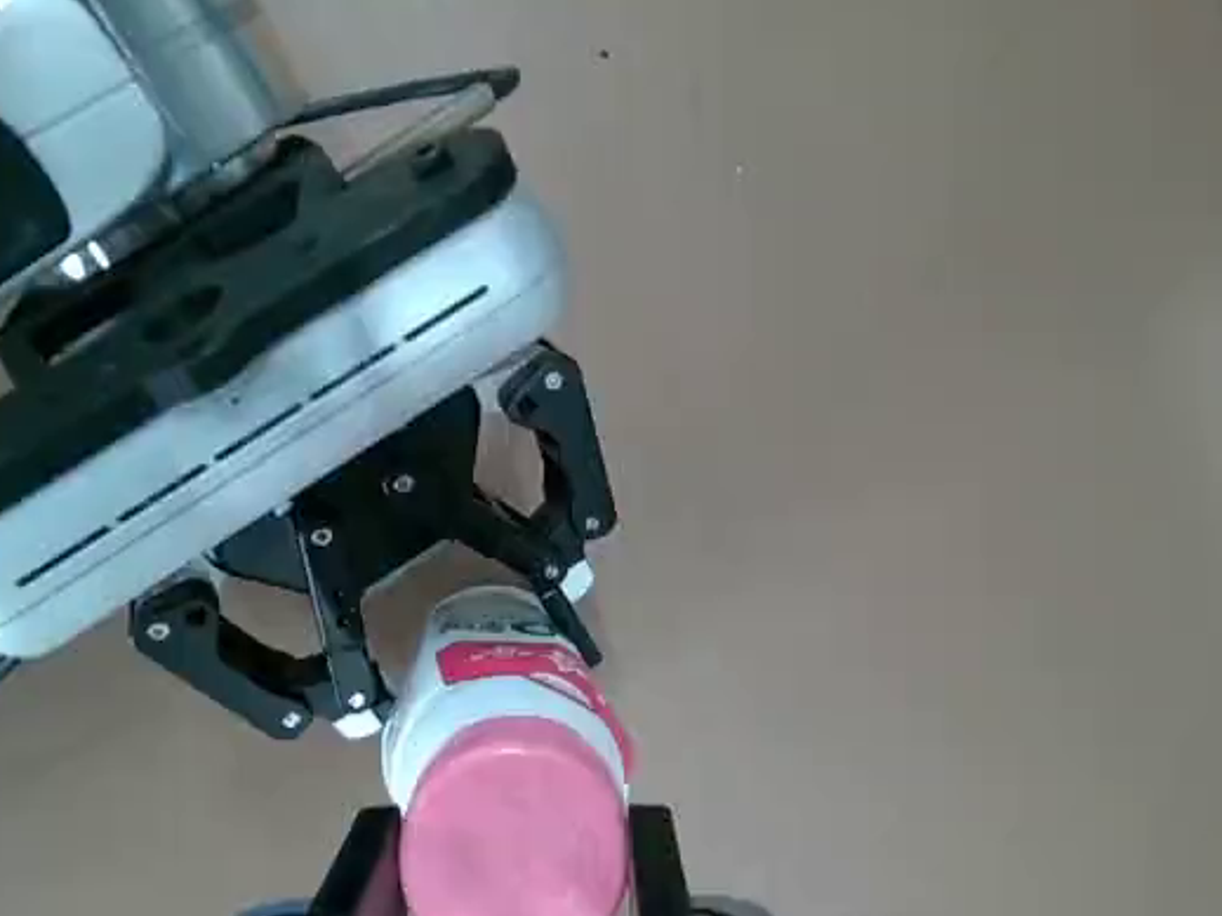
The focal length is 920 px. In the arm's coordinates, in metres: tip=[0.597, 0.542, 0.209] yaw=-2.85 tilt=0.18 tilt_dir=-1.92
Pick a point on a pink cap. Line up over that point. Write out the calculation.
Pink cap: at (512, 839)
Spot straight below the gripper: (520, 843)
Error right in the image ≈ -0.002 m
Error up in the image ≈ 0.005 m
Image right, in the arm's axes = (cos(yaw), sin(yaw)) = (cos(-2.85), sin(-2.85)) = (-0.958, -0.287)
Image up, in the arm's axes = (-sin(yaw), cos(yaw)) = (0.287, -0.958)
Move = error right · image right + error up · image up = -0.002 · (-0.958, -0.287) + 0.005 · (0.287, -0.958) = (0.003, -0.004) m
Target = tip + move = (0.597, 0.542) + (0.003, -0.004) = (0.600, 0.538) m
Distance to move = √(0.003² + (-0.004)²) = 0.005 m
Lined up before the move (within 0.02 m)? 0.005 < 0.02, so yes
